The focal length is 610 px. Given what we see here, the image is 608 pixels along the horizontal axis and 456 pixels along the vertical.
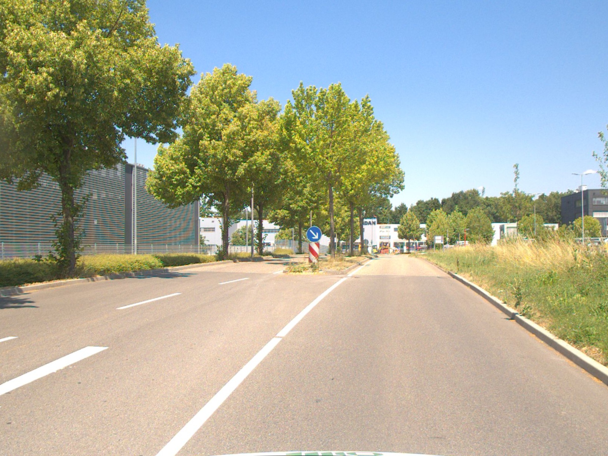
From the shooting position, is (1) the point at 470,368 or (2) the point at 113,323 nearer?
(1) the point at 470,368

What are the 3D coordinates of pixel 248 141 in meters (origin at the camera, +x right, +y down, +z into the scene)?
(-2.85, -4.24, 31.48)

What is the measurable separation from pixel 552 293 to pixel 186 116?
12122 mm

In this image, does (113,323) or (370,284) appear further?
(370,284)

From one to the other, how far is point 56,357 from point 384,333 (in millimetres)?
4622

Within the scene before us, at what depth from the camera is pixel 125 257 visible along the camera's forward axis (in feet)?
99.3

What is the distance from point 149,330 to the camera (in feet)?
28.8

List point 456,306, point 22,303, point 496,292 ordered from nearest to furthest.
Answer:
1. point 22,303
2. point 456,306
3. point 496,292

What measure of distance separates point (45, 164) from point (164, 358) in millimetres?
12289

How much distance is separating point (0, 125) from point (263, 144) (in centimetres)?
2141

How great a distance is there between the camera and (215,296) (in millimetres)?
13258

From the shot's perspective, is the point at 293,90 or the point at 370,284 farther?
the point at 293,90

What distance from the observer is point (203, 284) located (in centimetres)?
1646

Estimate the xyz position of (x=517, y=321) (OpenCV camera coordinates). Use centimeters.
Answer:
(382, 159, 1099)

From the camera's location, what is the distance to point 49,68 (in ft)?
48.0

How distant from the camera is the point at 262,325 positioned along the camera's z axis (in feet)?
31.2

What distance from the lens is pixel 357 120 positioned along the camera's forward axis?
1136 inches

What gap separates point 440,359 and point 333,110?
22778mm

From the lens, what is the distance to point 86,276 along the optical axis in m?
17.3

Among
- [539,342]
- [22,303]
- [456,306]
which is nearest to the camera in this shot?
[539,342]

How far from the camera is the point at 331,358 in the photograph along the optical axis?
24.0 ft

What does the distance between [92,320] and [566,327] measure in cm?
725

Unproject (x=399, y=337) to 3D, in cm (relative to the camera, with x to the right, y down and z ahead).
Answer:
(139, 152, 893)
